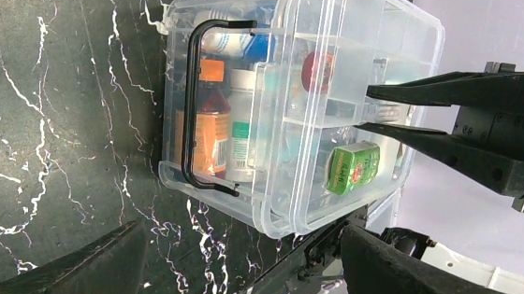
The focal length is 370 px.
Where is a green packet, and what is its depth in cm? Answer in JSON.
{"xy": [353, 165], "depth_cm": 26.9}
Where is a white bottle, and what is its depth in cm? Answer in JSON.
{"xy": [243, 79], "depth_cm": 29.0}
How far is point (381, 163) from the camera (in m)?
0.33
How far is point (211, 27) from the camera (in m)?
0.23
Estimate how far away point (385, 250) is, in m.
0.11
